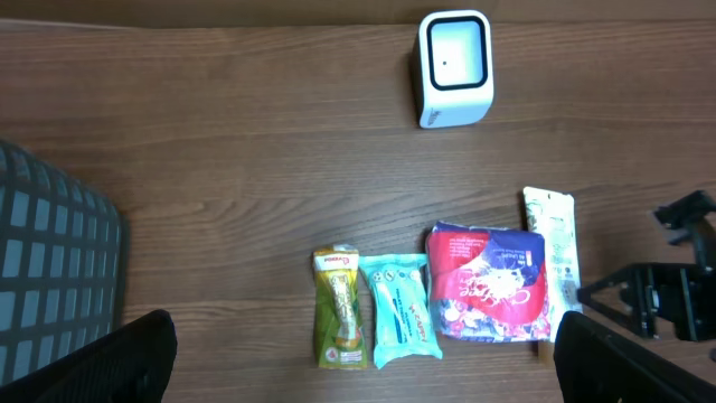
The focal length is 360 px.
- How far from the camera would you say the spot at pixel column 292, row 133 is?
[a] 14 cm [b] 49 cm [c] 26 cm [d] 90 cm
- b
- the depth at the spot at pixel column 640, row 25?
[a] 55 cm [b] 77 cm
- a
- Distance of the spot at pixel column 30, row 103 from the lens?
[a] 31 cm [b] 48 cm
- b
